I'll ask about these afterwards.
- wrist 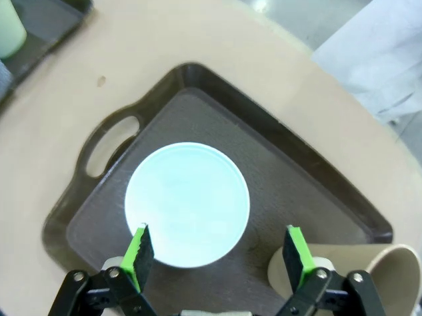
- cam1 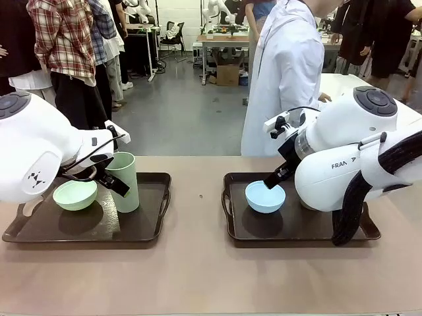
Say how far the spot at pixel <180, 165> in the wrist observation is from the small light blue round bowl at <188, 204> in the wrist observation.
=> ~36 mm
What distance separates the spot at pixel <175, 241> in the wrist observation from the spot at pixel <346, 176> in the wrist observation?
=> It comes to 247 mm.
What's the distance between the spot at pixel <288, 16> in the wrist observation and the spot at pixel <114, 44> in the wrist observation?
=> Around 1303 mm.
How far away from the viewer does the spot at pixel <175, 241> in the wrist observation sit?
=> It's 203 mm away.
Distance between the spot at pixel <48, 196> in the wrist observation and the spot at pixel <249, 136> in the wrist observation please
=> My estimate is 255 mm.
